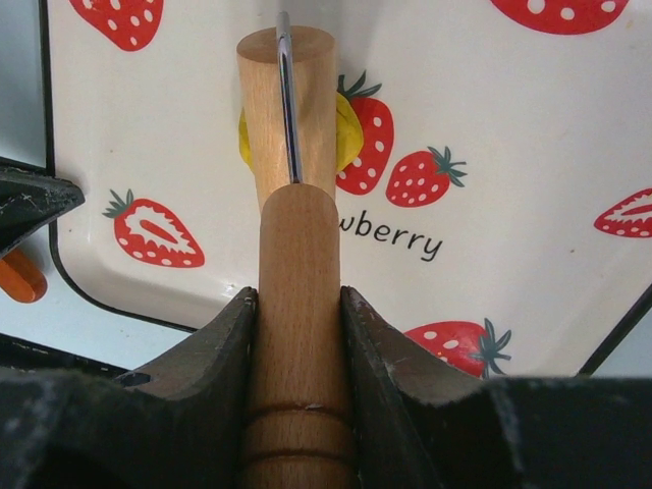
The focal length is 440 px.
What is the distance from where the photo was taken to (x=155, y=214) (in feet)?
0.823

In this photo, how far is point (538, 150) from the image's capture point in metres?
0.227

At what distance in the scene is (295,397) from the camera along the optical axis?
0.104 metres

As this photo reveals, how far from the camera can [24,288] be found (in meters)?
0.266

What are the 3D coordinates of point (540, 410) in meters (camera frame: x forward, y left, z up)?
(0.035, -0.017, -0.013)

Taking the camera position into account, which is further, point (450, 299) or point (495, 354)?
point (495, 354)

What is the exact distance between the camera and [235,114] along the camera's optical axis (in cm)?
21.9

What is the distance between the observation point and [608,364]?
11.94 inches

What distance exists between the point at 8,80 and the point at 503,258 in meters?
0.284

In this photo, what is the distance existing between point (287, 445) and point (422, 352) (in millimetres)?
36

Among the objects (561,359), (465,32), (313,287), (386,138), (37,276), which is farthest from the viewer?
(561,359)

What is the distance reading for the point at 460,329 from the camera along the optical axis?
29.1 centimetres

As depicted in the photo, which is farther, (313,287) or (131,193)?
(131,193)

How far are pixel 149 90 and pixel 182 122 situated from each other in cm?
2.2

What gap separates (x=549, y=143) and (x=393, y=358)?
0.184 m

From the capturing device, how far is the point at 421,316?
0.287m

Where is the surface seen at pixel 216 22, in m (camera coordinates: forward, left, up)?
(0.197, 0.050, 0.101)
